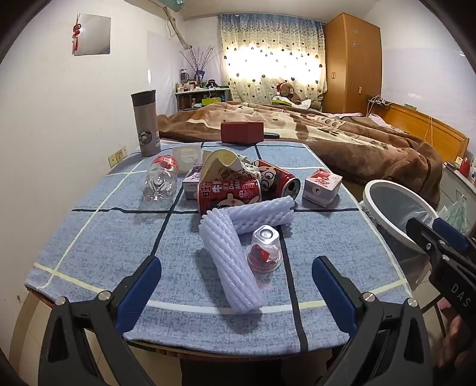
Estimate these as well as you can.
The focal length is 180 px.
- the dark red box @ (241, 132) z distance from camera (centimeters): 49.4
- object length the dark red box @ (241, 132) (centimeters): 13.6
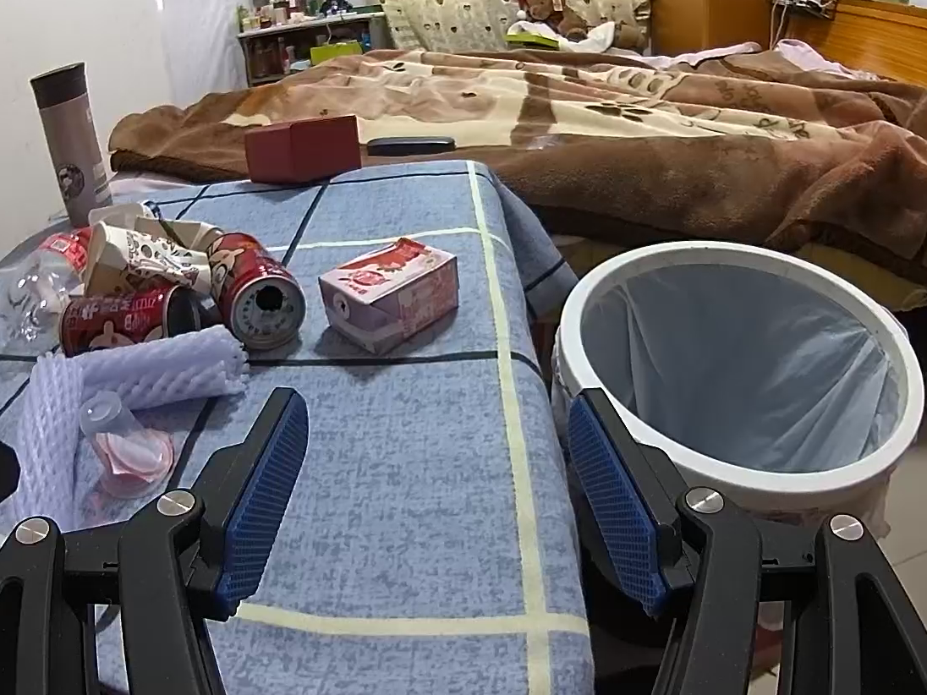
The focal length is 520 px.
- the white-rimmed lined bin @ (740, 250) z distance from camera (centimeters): 34.9
